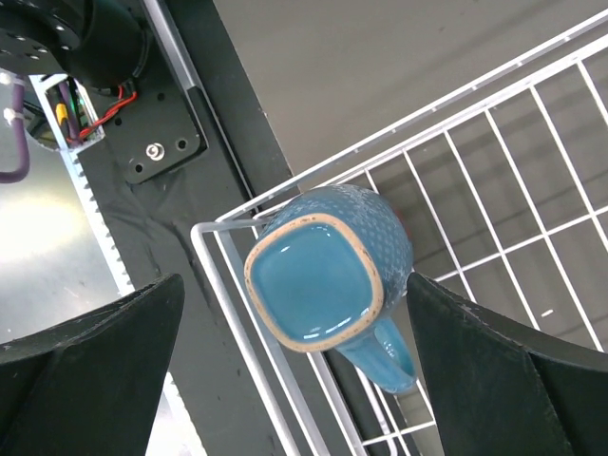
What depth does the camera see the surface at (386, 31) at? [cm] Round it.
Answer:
26 cm.
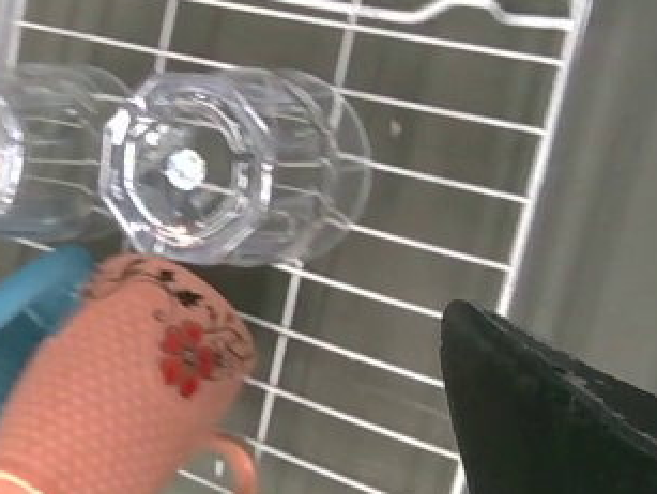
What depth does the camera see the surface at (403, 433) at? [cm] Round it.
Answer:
39 cm.
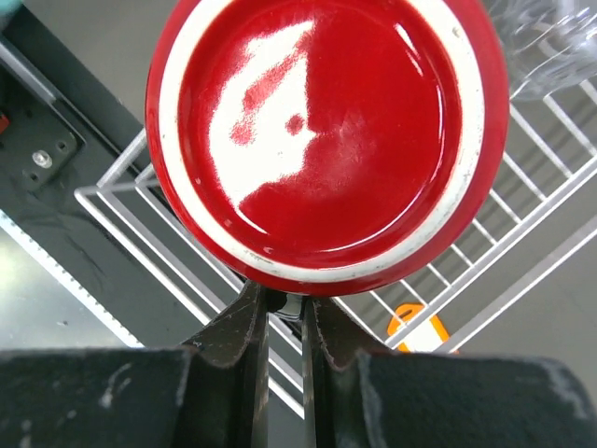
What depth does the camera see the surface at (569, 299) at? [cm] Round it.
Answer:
35 cm.
